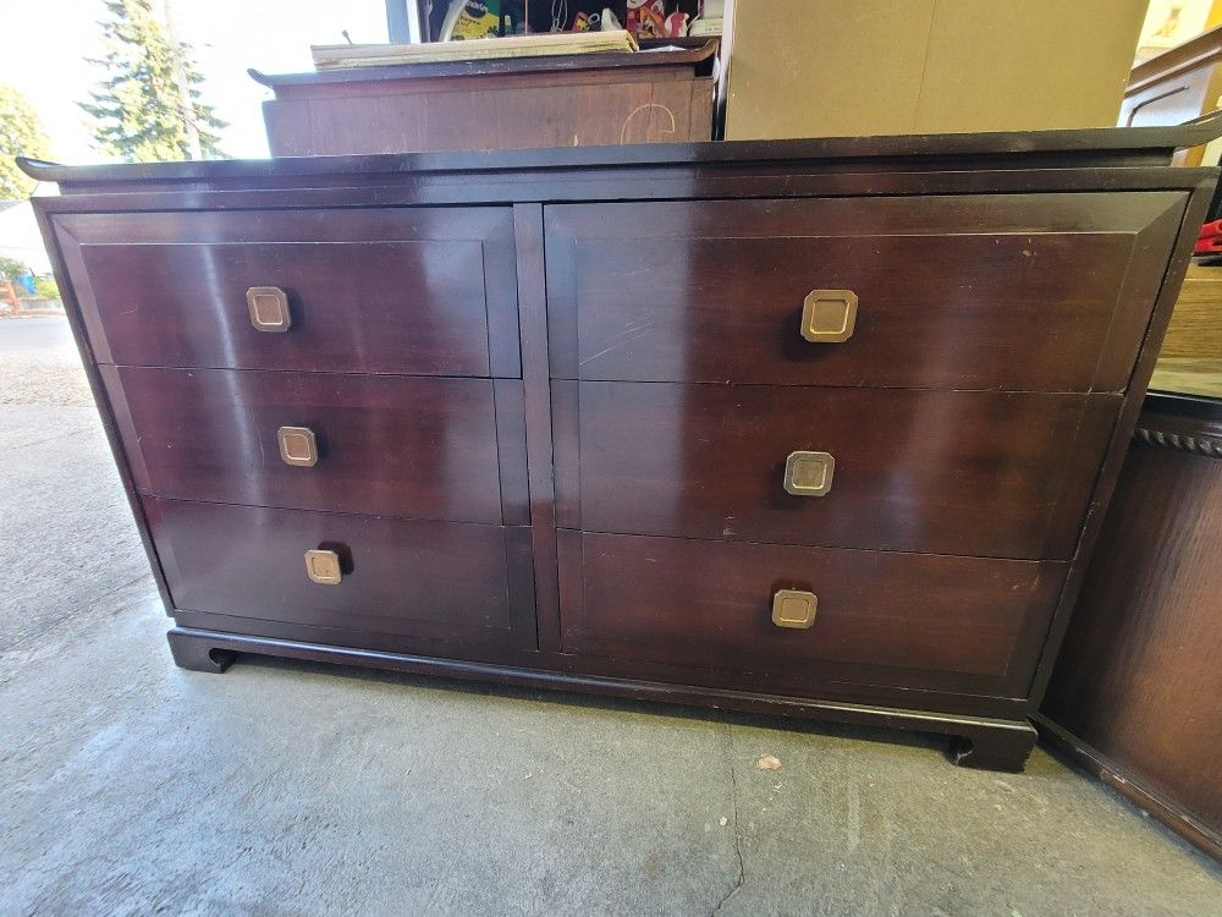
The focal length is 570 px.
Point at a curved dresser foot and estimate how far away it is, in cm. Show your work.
Pixel: (995, 747)
Edges: (952, 753), (1034, 741)
Size in pixels = √((1034 − 952)² + (753 − 741)²) = 83 px
Actual size ≈ 11.8 cm
Depth = focal length × actual size / size in pixels = 570 × 11.8 / 83 = 81.0 cm
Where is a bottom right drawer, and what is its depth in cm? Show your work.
Pixel: (808, 611)
Edges: (562, 593), (1046, 630)
Size in pixels = √((1046 − 562)² + (630 − 593)²) = 485 px
Actual size ≈ 68.4 cm
Depth = focal length × actual size / size in pixels = 570 × 68.4 / 485 = 80.4 cm
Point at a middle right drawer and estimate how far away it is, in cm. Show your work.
Pixel: (860, 483)
Edges: (557, 454), (1090, 473)
Size in pixels = √((1090 − 557)² + (473 − 454)²) = 533 px
Actual size ≈ 68.7 cm
Depth = focal length × actual size / size in pixels = 570 × 68.7 / 533 = 73.5 cm
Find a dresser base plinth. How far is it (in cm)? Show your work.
Pixel: (967, 731)
Edges: (172, 640), (1034, 743)
Size in pixels = √((1034 − 172)² + (743 − 640)²) = 868 px
Actual size ≈ 132.3 cm
Depth = focal length × actual size / size in pixels = 570 × 132.3 / 868 = 86.9 cm
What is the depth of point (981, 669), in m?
0.79
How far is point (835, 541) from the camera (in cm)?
77.0
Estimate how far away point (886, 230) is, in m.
0.66
